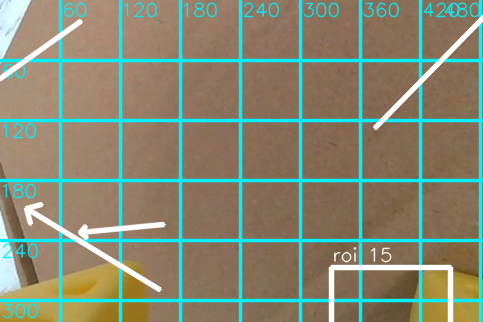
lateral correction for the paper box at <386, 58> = right
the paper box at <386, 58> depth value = 0.10 metres
